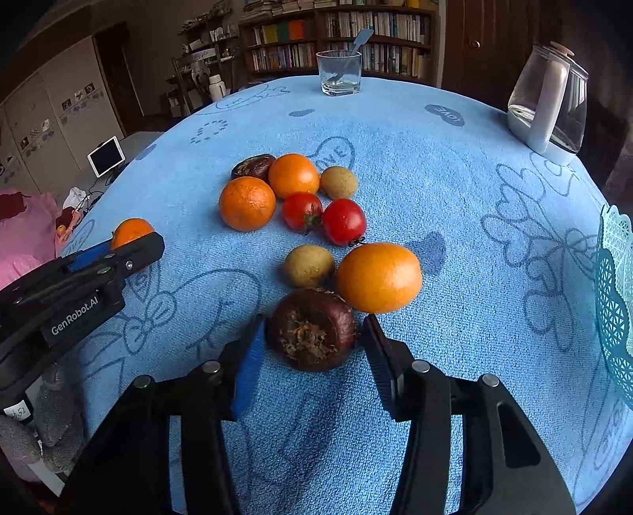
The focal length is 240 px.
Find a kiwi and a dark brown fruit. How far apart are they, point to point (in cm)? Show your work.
Kiwi: pixel (339, 183), depth ≈ 17.0 cm
Dark brown fruit: pixel (311, 326), depth ≈ 10.3 cm
Gap across the image ≈ 8.6 cm
Depth gap = 17.0 - 10.3 = 6.7 cm
Distance = √(gap across the image² + depth gap²) = √(8.6² + 6.7²) = 10.9 cm
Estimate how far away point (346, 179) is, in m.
0.17
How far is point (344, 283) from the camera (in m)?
0.12
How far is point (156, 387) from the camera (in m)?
0.07
